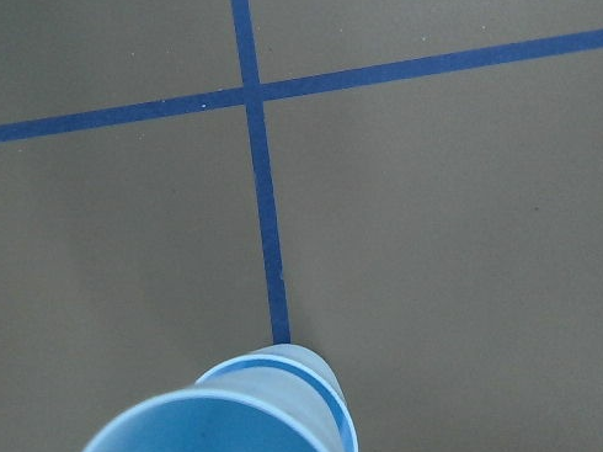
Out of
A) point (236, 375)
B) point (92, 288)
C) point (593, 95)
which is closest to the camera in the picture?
point (236, 375)

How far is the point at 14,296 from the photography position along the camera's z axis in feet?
1.085

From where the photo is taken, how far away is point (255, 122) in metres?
0.318

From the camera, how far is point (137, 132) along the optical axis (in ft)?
1.065

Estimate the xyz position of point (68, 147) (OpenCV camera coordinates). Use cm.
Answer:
(-13.5, -4.6, 32.9)

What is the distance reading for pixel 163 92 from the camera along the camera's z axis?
323 mm

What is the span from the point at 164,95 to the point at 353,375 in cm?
18.9

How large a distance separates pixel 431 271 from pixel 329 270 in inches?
2.17

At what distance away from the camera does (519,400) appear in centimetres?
30.1

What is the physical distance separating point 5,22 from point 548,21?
311 mm

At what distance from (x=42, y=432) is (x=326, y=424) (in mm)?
194

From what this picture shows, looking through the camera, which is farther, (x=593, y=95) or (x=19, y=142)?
(x=19, y=142)

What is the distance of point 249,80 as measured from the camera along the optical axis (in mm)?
318

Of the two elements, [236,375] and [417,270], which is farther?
[417,270]

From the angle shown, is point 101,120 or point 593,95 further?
point 101,120

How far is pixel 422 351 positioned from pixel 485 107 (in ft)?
0.445

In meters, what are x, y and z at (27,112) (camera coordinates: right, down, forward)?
(-0.161, -0.067, 0.332)

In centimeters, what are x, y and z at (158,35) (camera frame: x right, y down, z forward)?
(-8.3, -11.0, 32.4)

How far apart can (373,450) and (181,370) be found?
113 millimetres

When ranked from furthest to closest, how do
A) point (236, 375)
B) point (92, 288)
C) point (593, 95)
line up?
point (92, 288) → point (593, 95) → point (236, 375)

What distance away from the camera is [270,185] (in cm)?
31.6

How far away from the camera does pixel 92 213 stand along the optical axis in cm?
32.7

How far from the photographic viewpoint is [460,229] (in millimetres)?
305
